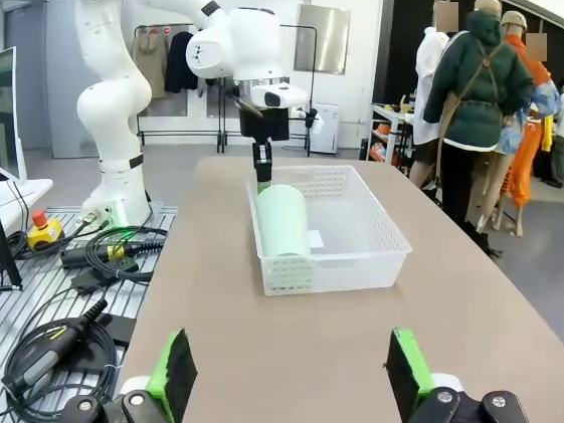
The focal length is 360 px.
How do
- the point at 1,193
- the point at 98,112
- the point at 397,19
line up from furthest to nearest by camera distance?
the point at 397,19 > the point at 1,193 > the point at 98,112

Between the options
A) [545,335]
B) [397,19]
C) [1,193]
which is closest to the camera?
[545,335]

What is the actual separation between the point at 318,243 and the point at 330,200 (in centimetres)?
14.5

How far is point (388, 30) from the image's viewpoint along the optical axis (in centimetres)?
378.5

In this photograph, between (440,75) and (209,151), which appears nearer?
(440,75)

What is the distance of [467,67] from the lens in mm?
1640

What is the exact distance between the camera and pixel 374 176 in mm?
971

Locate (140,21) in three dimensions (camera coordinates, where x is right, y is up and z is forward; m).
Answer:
(-1.544, 2.089, 3.418)

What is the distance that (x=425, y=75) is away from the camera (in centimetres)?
200.1

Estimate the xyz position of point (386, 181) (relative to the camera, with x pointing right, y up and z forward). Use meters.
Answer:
(0.277, 0.082, 0.943)

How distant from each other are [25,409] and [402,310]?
58.8 cm

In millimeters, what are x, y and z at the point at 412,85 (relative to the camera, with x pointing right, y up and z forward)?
(1573, 1548, 4084)

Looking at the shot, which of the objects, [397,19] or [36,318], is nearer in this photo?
[36,318]

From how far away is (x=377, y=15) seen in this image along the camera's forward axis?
12.121 ft

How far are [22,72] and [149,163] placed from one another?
7.403ft

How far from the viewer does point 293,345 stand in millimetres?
411

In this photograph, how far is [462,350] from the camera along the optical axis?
40.2 cm

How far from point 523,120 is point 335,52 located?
246.0cm

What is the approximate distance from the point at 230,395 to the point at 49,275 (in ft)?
2.004

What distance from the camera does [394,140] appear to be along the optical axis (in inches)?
117.98

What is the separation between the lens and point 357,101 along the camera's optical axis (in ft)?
13.444

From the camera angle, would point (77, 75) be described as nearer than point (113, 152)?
No

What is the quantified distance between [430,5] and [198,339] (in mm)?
4637
